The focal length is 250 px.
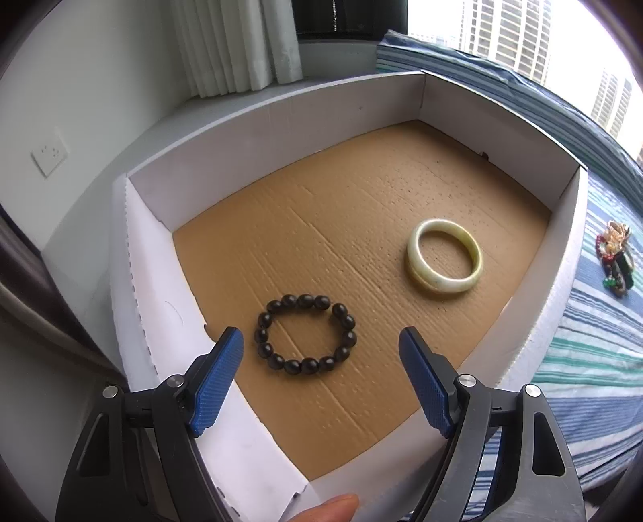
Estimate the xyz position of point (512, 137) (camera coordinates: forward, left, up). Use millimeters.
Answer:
(243, -282, 188)

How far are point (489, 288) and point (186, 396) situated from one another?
0.24 m

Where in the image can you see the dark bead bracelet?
(305, 333)

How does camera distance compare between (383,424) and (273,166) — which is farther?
(273,166)

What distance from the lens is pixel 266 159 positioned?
0.892 feet

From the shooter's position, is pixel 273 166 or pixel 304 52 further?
pixel 304 52

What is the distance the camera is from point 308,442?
14.5 cm

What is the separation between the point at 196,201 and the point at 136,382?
21.8 cm

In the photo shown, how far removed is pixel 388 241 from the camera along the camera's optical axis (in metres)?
0.23

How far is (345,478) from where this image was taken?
0.371 feet

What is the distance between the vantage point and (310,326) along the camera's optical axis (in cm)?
19.2

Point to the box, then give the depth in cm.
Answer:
(256, 116), 22.2 cm

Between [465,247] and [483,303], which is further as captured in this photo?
[465,247]

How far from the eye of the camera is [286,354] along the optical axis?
0.593ft

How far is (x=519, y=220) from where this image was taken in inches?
9.41

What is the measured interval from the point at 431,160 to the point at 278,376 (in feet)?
1.07

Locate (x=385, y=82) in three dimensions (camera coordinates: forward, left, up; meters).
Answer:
(0.275, -0.094, 0.261)

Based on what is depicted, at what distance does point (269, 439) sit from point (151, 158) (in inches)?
10.48

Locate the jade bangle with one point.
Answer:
[443, 254]

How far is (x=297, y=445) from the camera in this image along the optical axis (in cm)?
14.4
